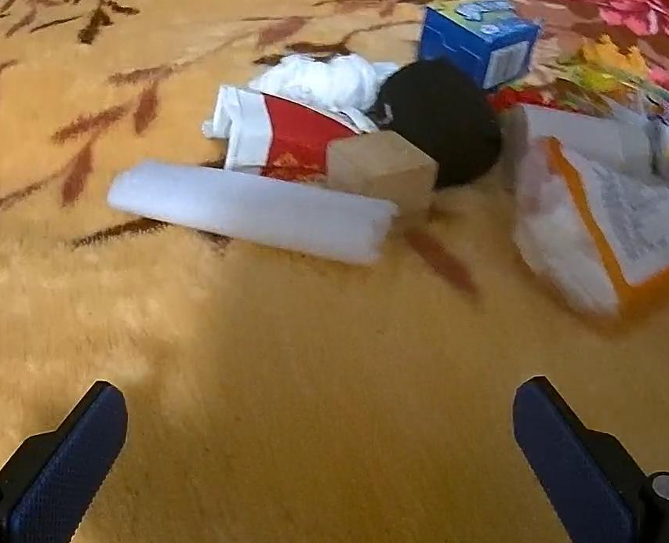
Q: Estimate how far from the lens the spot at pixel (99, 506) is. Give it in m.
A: 0.112 meters
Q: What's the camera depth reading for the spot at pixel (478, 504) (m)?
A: 0.119 meters
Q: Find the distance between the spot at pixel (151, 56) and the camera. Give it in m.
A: 0.298 meters
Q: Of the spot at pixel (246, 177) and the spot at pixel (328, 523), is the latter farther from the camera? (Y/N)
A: N
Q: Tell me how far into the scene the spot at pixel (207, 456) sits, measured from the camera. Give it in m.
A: 0.126 meters
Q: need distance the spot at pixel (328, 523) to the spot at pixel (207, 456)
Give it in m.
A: 0.038 meters
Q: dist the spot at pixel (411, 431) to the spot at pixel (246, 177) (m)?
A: 0.118 meters
